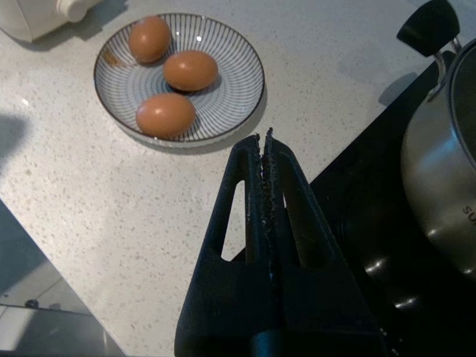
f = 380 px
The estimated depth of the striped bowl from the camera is 16.6 inches.
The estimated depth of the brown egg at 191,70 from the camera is 15.5 inches.
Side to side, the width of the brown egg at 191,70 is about 2.2 inches.
